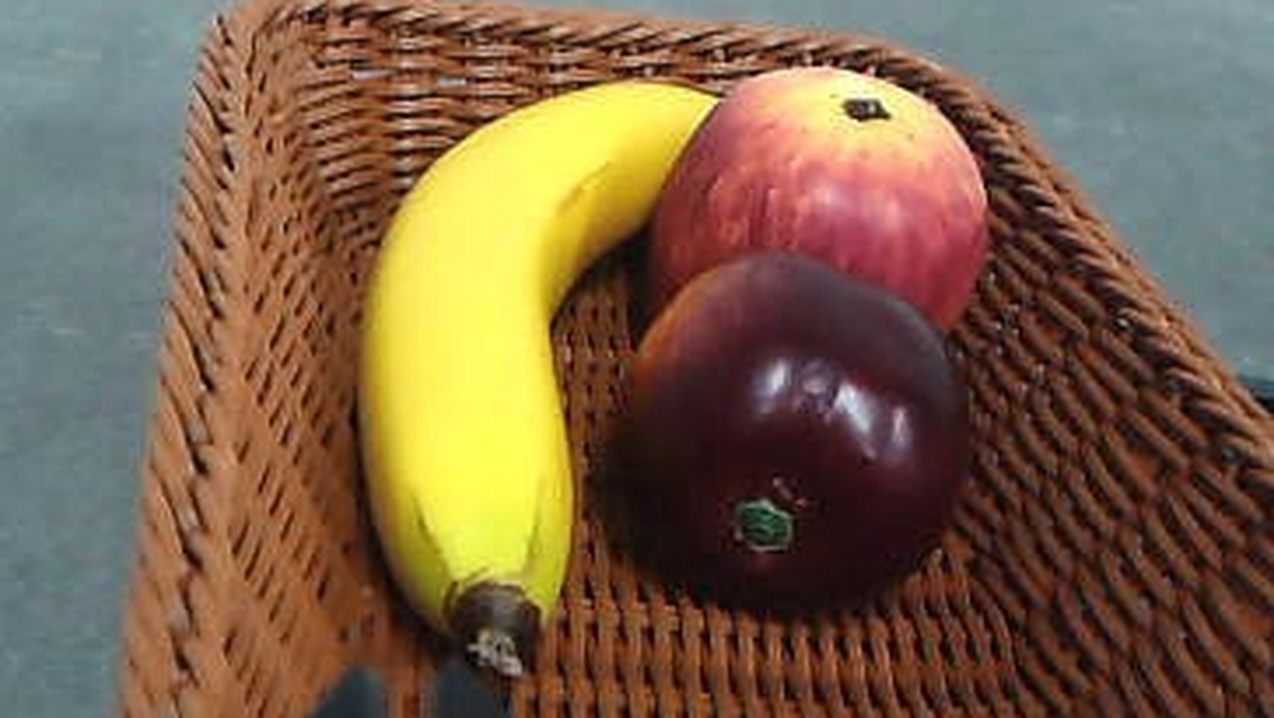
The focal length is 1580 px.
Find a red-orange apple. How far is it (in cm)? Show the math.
Position in the image: (831, 180)
Endpoints: (671, 179), (988, 206)
Size in the image = √((988 − 671)² + (206 − 179)²) = 318 px
Actual size ≈ 6.6 cm
Distance from the camera = focal length × actual size / size in the image = 1580 × 6.6 / 318 = 32.8 cm
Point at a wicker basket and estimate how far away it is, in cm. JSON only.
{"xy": [1223, 646], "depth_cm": 26.3}
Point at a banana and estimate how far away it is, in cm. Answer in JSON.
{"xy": [491, 348], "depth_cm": 29.1}
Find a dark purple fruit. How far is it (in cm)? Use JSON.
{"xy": [796, 425], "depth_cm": 27.3}
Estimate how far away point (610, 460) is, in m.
0.331
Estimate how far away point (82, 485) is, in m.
0.320
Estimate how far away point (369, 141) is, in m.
0.390
